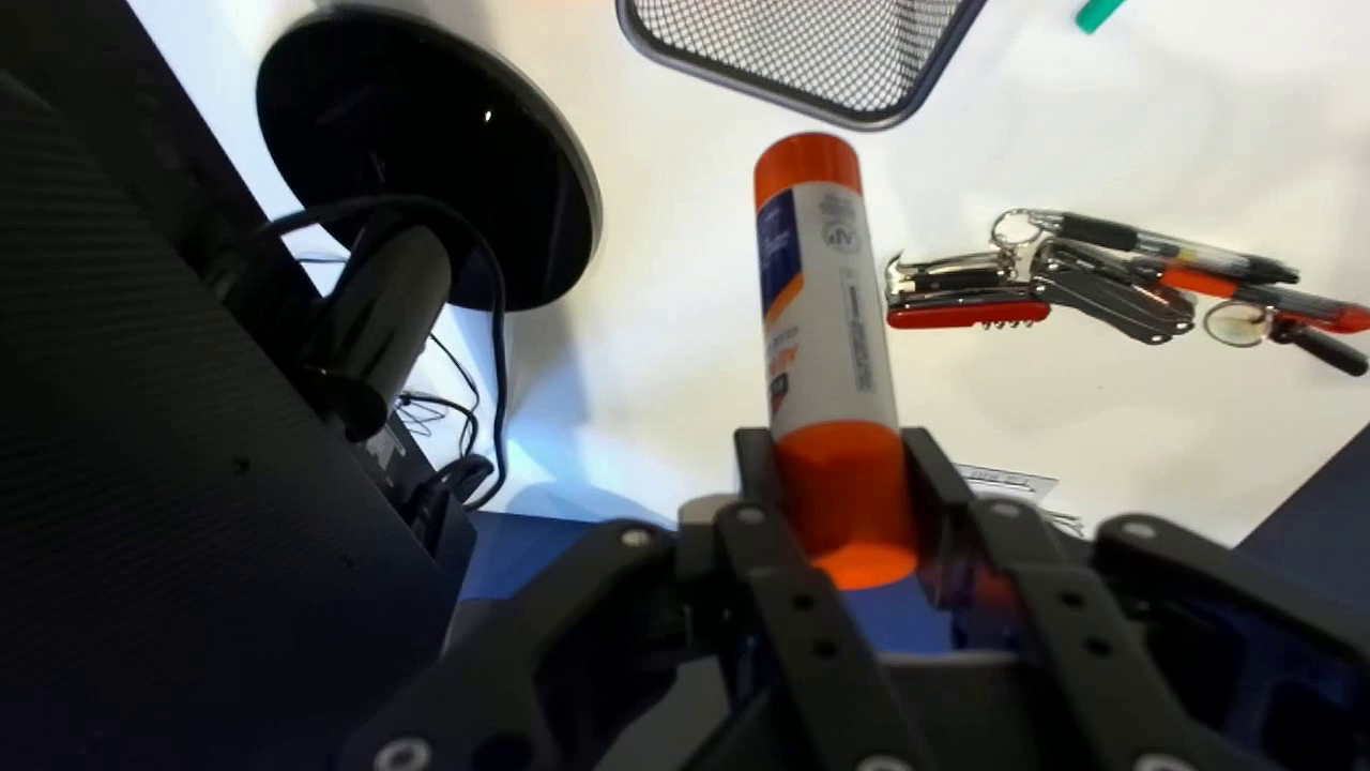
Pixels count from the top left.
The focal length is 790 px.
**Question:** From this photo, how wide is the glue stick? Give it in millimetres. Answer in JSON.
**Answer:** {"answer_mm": 26}

